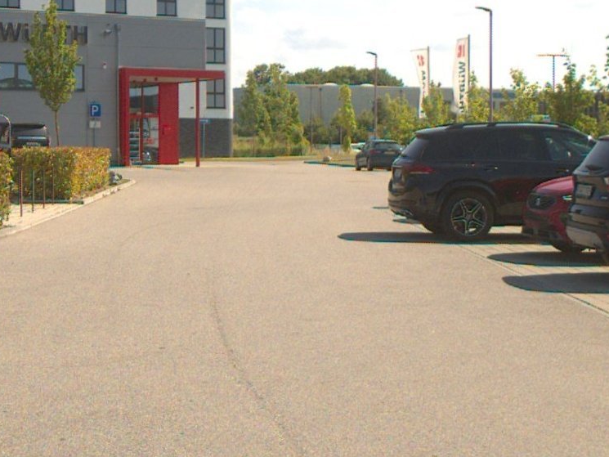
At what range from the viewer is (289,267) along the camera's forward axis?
15743mm

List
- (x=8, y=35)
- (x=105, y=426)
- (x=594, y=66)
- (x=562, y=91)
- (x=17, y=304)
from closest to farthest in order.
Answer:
(x=105, y=426), (x=17, y=304), (x=594, y=66), (x=562, y=91), (x=8, y=35)

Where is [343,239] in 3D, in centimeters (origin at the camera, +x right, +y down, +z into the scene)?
(58, 15, 2029)

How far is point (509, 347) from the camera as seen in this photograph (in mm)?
10420

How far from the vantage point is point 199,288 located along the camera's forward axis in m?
13.8

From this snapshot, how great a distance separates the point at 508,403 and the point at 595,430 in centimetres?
80

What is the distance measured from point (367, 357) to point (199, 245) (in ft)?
28.8

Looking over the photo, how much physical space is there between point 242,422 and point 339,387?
1.24 m

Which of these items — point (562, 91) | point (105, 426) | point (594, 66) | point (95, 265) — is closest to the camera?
point (105, 426)

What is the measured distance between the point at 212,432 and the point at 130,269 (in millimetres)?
8221

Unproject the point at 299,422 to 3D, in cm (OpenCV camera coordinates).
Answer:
(-3, 102, 743)

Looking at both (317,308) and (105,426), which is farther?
(317,308)

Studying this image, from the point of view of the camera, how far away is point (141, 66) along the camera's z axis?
6064 centimetres

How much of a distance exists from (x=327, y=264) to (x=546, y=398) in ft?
26.5

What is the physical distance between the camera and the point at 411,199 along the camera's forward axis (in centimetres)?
2112

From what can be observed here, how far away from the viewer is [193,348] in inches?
387

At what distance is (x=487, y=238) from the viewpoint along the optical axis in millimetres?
21098

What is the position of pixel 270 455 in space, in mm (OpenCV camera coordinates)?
(-171, 1070, 6650)

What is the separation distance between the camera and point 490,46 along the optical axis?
48.8 meters

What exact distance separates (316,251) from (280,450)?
37.2 ft

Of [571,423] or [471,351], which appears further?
[471,351]

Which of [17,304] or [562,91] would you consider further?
[562,91]

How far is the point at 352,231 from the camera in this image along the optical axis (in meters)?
22.0
